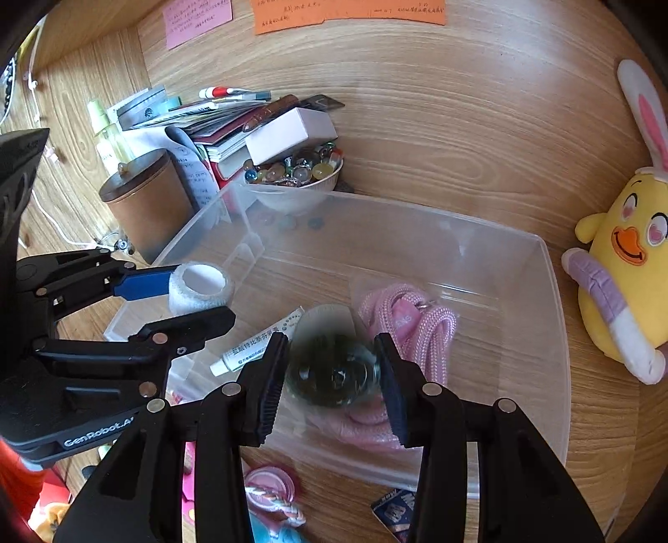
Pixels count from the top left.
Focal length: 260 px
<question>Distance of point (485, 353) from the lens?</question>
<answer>6.5 inches.</answer>
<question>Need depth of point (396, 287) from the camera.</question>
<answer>7.1 inches.</answer>
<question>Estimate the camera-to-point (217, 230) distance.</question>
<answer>7.9 inches.</answer>
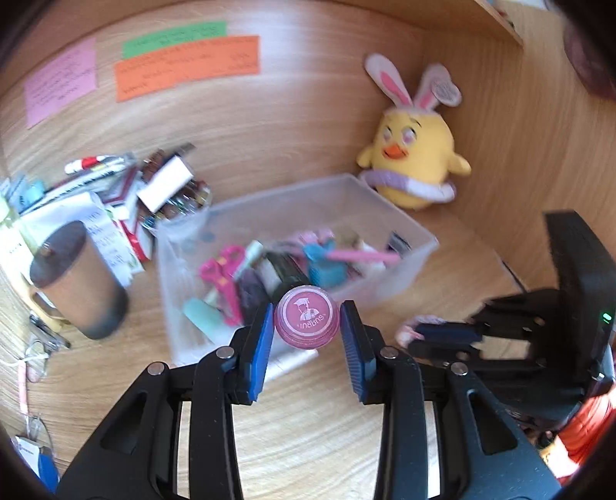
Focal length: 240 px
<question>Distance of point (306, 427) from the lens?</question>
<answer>6.1 inches.</answer>
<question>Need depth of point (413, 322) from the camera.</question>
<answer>7.1 inches.</answer>
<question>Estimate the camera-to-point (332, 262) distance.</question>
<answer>8.9 inches.</answer>
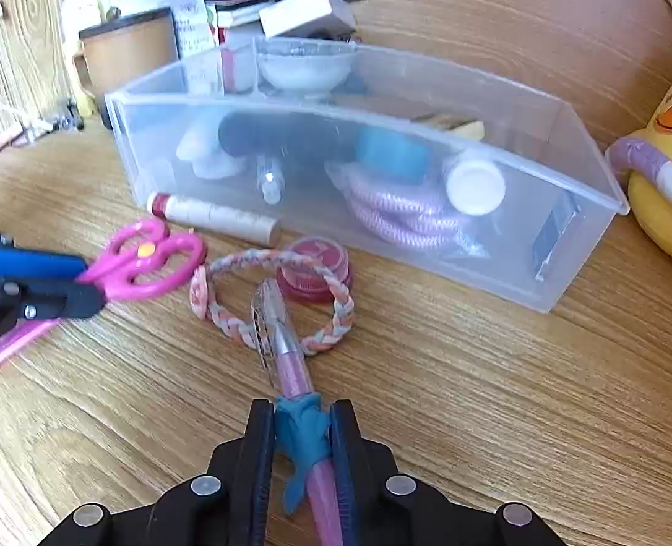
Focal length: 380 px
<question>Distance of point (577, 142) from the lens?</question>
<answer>7.2 inches.</answer>
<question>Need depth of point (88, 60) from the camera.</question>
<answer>10.2 inches.</answer>
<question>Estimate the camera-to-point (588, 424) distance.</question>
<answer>5.2 inches.</answer>
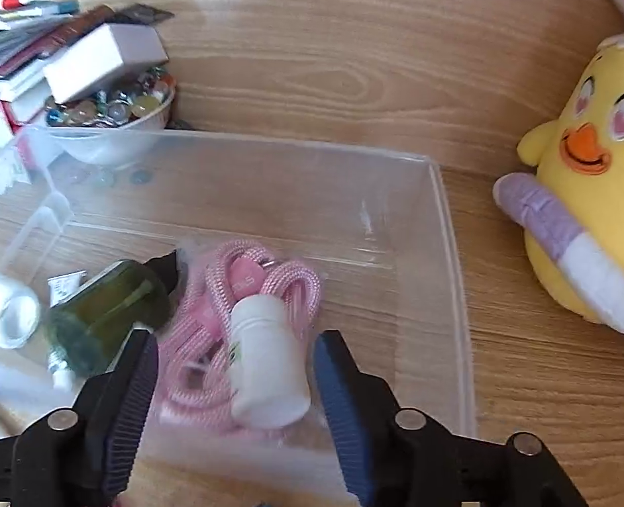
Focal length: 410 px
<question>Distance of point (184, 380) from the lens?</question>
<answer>6.6 inches.</answer>
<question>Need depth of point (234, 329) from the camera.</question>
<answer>6.4 inches.</answer>
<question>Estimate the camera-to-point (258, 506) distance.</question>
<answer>6.0 inches.</answer>
